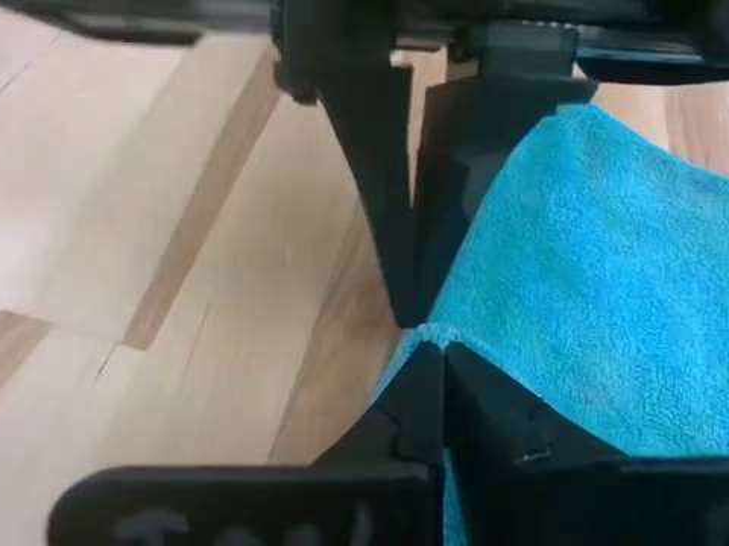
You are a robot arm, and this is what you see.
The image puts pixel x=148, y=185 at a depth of 0.178 metres.
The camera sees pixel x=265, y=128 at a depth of 0.199 metres.
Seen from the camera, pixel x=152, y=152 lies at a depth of 0.185 metres.
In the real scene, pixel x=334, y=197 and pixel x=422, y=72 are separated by 0.083 metres, point to point.
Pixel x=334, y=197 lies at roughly 0.188 metres from the camera.
